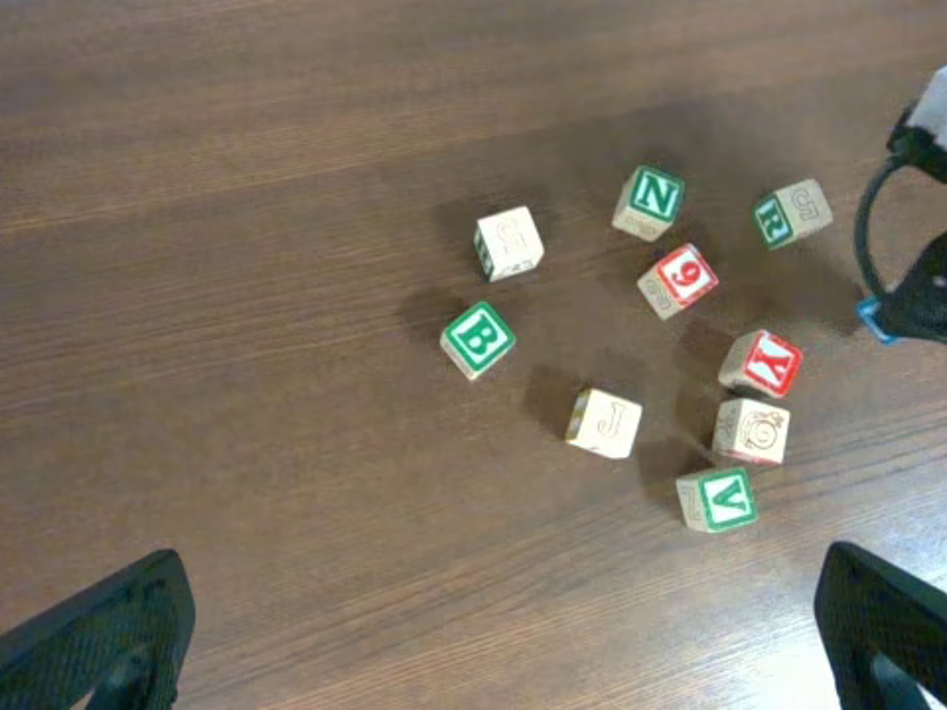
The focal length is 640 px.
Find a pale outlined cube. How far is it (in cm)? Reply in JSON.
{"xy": [606, 421], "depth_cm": 35.3}
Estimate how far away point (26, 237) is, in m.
0.356
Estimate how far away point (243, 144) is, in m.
0.385
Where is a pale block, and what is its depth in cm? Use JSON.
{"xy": [750, 432], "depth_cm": 36.5}
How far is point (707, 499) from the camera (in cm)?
35.4
